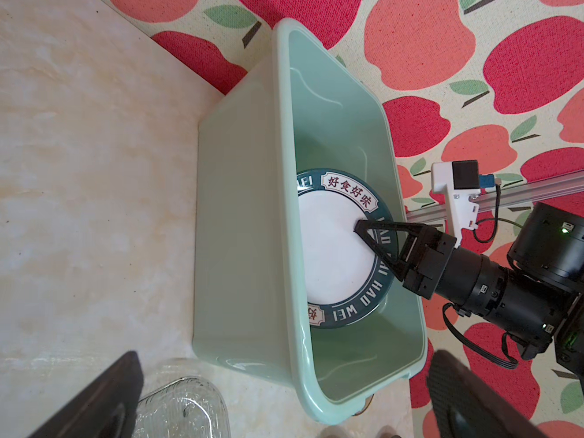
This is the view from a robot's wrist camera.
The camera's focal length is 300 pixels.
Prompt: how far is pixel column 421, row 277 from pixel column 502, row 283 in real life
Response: approx 78mm

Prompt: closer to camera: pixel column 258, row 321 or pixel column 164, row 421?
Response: Pixel column 258, row 321 is closest.

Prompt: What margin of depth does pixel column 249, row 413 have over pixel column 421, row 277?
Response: About 87mm further away.

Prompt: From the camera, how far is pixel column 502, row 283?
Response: 305mm from the camera.

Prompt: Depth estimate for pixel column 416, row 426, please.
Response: 779mm.

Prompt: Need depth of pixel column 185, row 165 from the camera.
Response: 395mm, roughly.

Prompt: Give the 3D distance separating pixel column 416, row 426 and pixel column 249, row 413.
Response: It's about 579mm.

